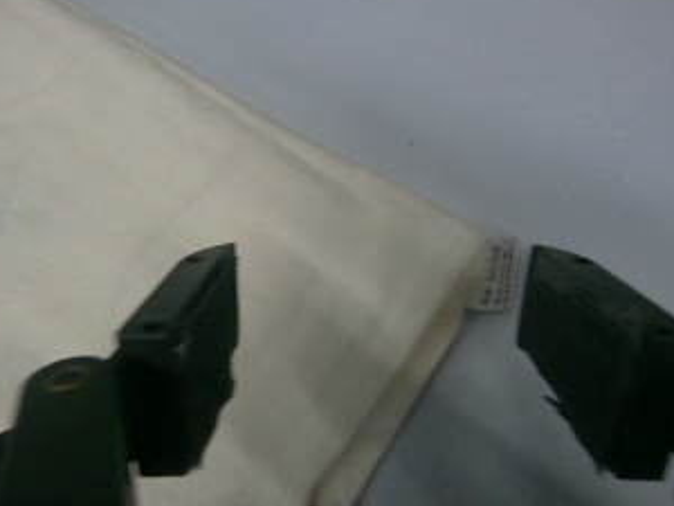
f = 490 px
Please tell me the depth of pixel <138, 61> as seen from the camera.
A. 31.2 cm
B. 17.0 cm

B.

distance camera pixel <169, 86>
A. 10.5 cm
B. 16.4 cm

B.

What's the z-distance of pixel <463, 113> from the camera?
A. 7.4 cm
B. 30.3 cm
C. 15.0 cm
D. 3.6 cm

C.

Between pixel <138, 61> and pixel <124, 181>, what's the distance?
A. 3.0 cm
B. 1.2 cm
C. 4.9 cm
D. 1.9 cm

C.

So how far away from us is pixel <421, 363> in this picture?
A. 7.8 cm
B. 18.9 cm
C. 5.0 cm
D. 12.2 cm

D.

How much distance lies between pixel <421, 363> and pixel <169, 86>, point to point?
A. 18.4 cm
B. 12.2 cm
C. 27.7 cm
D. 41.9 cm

B.

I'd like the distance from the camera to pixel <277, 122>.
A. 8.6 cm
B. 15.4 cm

B.

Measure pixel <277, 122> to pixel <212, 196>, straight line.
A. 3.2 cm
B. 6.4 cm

A.

